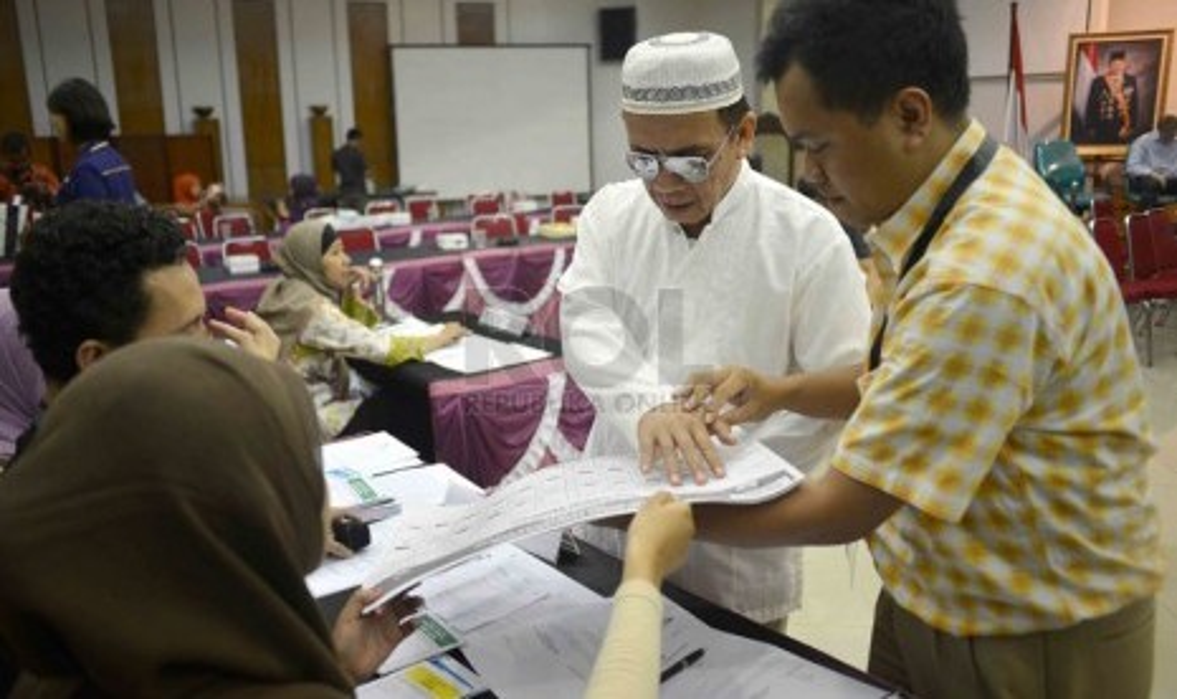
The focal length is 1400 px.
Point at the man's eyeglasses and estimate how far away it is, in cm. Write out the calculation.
Position in the image: (677, 163)
Edges: (631, 168), (717, 158)
Size in the image = √((717 - 631)² + (168 - 158)²) = 87 px
Actual size ≈ 13.8 cm
Depth = focal length · actual size / size in the image = 1400 · 13.8 / 87 = 222.1 cm
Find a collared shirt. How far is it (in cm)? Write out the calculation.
Position in the image: (1006, 414)
Edges: (975, 125), (1026, 631)
Size in the image = √((1026 - 975)² + (631 - 125)²) = 509 px
Actual size ≈ 60.2 cm
Depth = focal length · actual size / size in the image = 1400 · 60.2 / 509 = 165.6 cm
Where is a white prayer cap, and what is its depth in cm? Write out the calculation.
Position in the image: (679, 74)
Edges: (621, 82), (737, 67)
Size in the image = √((737 - 621)² + (82 - 67)²) = 117 px
Actual size ≈ 18.6 cm
Depth = focal length · actual size / size in the image = 1400 · 18.6 / 117 = 222.6 cm
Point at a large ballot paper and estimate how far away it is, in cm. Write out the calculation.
Position in the image: (558, 510)
Edges: (380, 550), (790, 464)
Size in the image = √((790 - 380)² + (550 - 464)²) = 419 px
Actual size ≈ 56.1 cm
Depth = focal length · actual size / size in the image = 1400 · 56.1 / 419 = 187.4 cm
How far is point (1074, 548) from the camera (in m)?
1.71
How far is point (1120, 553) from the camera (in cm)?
173.4
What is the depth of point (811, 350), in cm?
228.5
